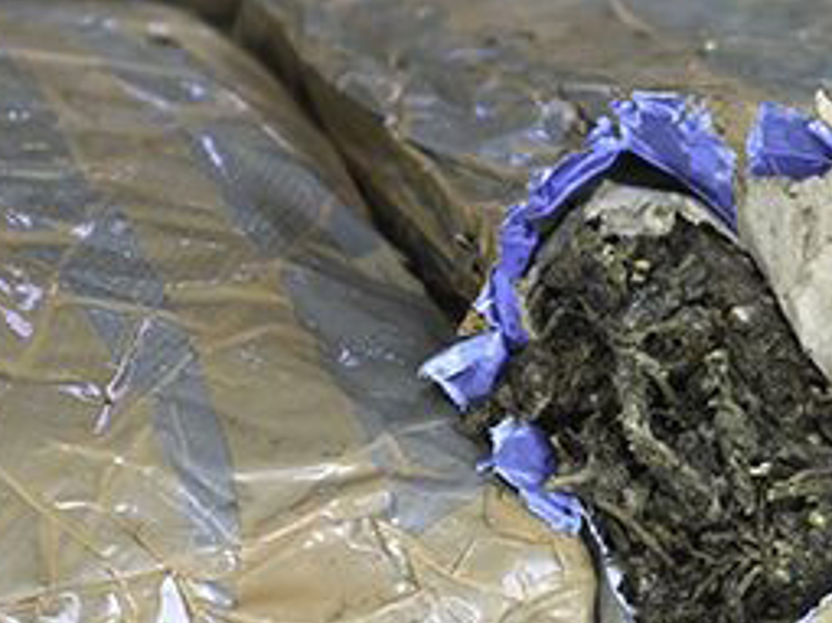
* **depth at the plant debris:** 47.9 cm.
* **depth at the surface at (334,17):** 58.2 cm.
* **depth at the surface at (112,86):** 55.0 cm.
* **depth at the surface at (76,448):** 46.4 cm.
